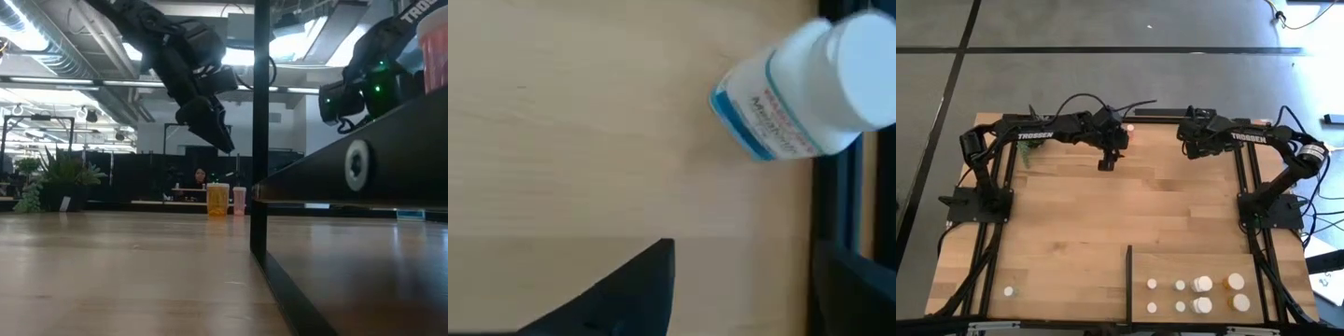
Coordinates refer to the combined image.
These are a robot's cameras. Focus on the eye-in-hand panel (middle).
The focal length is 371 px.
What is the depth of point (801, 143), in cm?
15.6
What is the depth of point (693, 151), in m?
0.188
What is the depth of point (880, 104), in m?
0.130
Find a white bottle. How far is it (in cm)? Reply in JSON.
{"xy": [819, 89], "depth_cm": 12.8}
